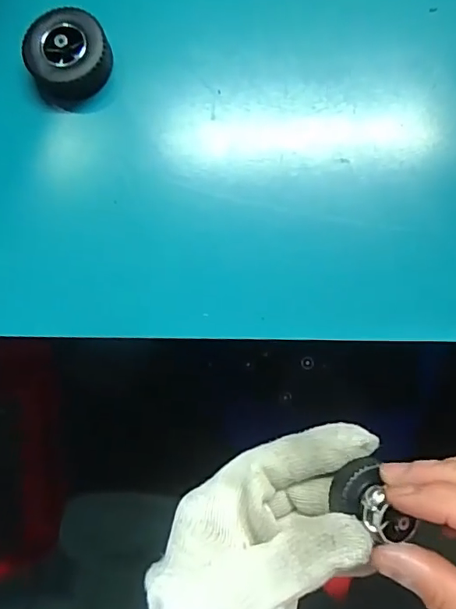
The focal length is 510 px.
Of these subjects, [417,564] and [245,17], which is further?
[245,17]

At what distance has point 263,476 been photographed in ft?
0.780

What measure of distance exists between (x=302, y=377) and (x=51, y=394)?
17.17 inches

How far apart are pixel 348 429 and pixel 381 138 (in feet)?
1.291

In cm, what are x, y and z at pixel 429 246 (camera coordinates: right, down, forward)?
(24.6, -7.1, 61.6)

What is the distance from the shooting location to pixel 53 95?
0.244 metres

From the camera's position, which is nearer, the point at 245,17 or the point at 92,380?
the point at 245,17

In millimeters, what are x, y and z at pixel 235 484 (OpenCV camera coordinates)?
(3, 85, 240)

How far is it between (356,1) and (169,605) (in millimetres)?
484

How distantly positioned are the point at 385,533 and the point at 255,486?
5.9 centimetres

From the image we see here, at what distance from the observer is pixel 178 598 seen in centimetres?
21.9

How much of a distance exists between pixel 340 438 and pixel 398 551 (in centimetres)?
5.1

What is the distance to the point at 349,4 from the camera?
1.485ft

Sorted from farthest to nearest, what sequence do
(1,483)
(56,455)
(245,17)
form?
(56,455), (1,483), (245,17)

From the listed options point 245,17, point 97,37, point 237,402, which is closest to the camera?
point 97,37

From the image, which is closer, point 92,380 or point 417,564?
point 417,564

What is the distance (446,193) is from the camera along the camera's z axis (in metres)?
0.574

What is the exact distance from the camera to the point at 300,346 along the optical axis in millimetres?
913

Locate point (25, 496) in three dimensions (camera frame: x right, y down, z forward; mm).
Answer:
(-267, 253, 669)

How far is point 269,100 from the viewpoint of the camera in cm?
51.0

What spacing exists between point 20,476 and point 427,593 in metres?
0.594

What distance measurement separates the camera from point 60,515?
70.5cm

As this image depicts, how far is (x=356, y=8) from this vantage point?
1.491ft
